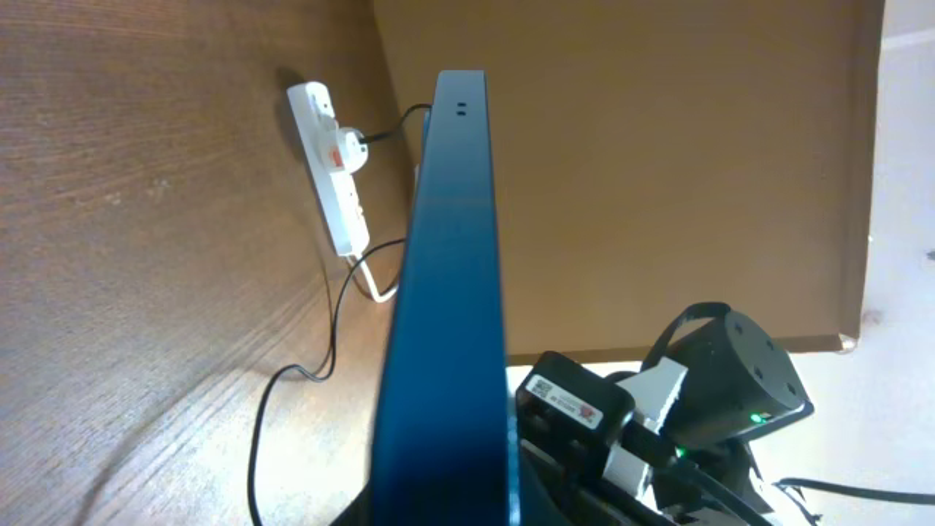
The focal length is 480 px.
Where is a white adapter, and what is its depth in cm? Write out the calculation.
Pixel: (336, 152)
Edges: (316, 82), (365, 248)
Apparent size = sqrt((365 - 316)**2 + (248 - 82)**2) = 173 px
True size ~ 20.5 cm
Distance from the camera = focal length * true size / apparent size = 480 * 20.5 / 173 = 56.9 cm
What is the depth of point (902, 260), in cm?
149.8
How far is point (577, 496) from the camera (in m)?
0.210
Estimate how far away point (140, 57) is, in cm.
34.3
